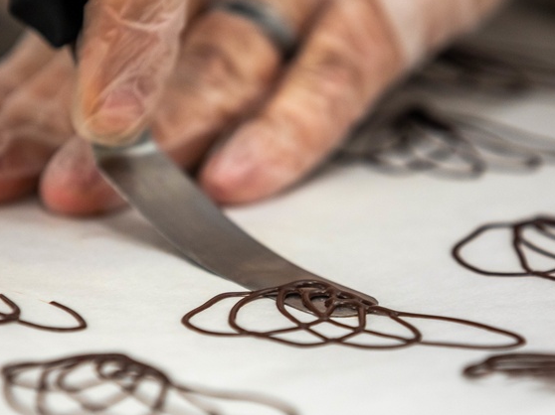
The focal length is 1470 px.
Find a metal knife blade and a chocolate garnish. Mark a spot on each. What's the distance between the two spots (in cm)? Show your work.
Metal knife blade: at (194, 219), depth ≈ 33.2 cm
Chocolate garnish: at (334, 319), depth ≈ 30.3 cm
Gap in the image plane ≈ 3.8 cm
Depth gap = 33.2 − 30.3 = 2.9 cm
Straight-line distance = √(gap in the image plane² + depth gap²) = √(3.8² + 2.9²) = 4.8 cm
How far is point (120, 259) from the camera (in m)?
0.327
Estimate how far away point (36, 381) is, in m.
0.279
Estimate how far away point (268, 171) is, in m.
0.358
